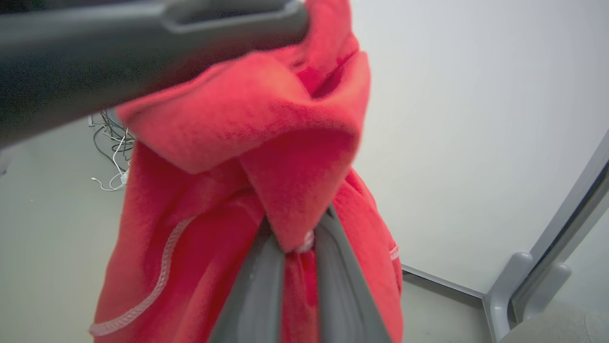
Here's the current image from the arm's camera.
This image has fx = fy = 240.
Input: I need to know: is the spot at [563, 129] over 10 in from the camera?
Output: yes
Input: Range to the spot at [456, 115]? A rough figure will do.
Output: 19 in
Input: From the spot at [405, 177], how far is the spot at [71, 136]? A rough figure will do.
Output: 73 in
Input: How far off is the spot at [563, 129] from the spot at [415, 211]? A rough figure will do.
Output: 13 in
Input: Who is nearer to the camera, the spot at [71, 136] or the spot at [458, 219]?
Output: the spot at [458, 219]
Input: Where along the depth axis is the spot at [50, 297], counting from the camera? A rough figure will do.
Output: 22 in
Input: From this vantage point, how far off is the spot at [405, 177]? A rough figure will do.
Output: 23 in
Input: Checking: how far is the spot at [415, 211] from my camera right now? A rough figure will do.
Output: 24 in
